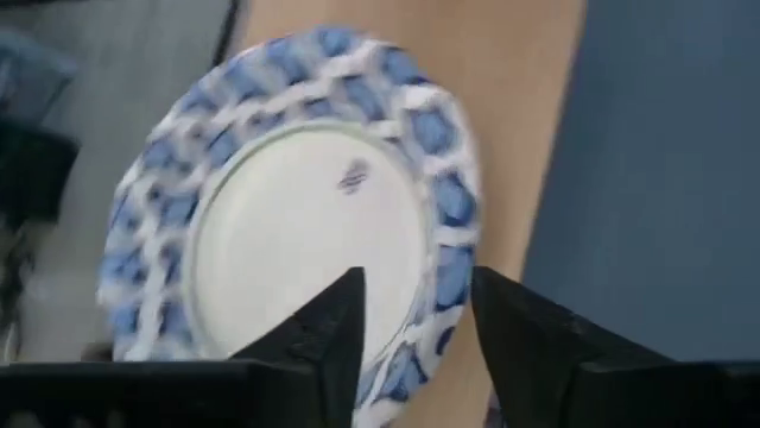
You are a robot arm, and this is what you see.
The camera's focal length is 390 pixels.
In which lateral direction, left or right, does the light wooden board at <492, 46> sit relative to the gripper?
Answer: right
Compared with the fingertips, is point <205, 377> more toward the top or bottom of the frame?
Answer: bottom
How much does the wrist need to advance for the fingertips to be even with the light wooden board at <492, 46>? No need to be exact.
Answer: approximately 0.09 m
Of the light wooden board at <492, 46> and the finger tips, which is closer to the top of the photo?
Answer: the light wooden board at <492, 46>
